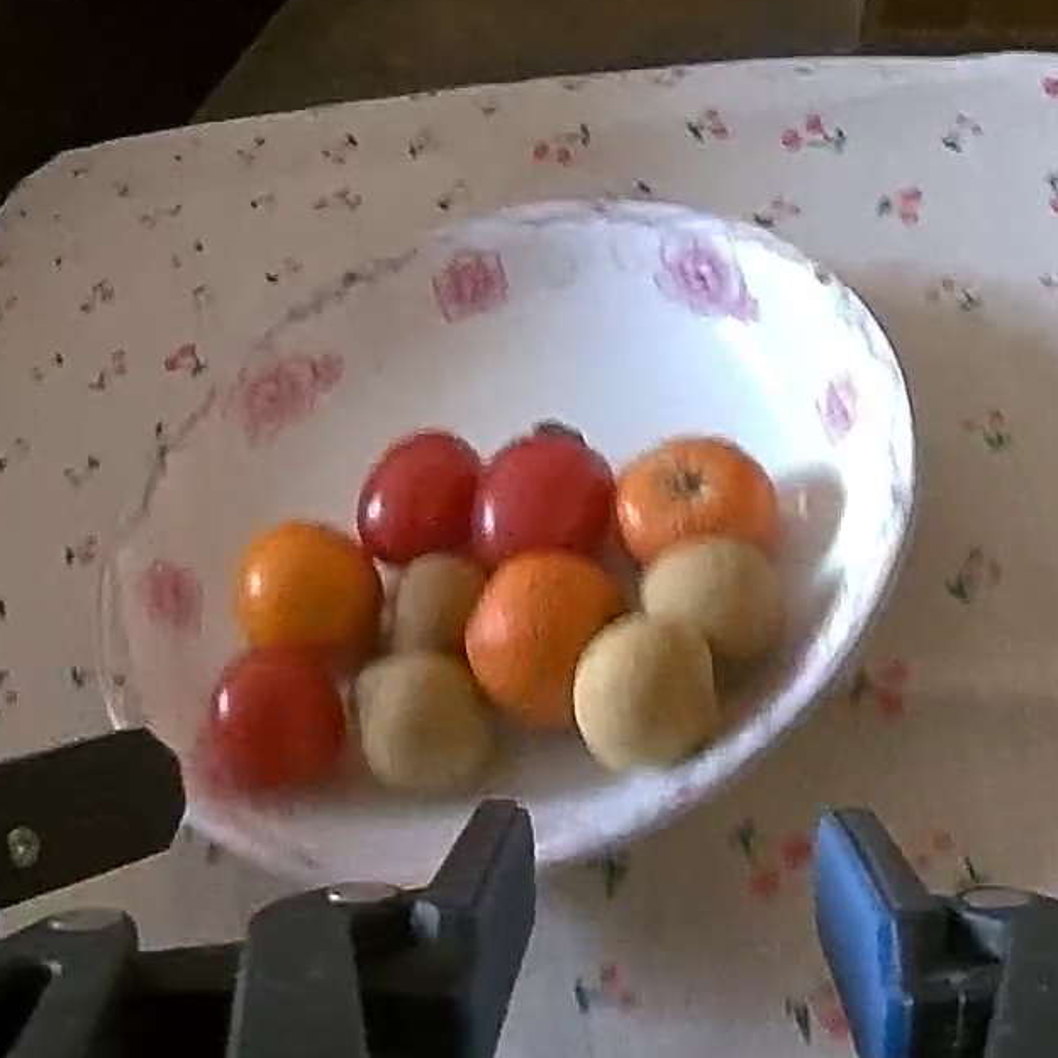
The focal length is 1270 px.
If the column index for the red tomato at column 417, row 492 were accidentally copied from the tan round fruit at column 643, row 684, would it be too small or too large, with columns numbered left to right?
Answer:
Too large.
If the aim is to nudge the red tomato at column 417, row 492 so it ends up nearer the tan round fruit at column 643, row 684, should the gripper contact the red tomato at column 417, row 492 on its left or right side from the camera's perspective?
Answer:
Left.
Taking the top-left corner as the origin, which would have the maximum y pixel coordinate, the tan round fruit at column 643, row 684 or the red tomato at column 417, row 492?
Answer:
The tan round fruit.
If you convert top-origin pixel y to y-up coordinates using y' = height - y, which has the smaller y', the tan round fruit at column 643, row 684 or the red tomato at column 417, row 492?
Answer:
The tan round fruit.
